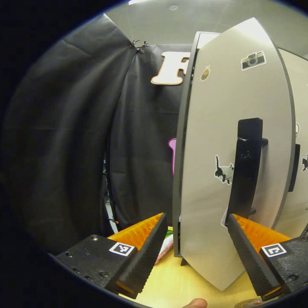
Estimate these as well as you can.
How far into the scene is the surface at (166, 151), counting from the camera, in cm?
74.1

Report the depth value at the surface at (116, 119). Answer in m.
0.723

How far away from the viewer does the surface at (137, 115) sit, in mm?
749

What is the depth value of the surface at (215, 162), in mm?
223

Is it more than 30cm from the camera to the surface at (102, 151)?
yes

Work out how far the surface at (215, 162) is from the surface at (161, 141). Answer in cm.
53.0

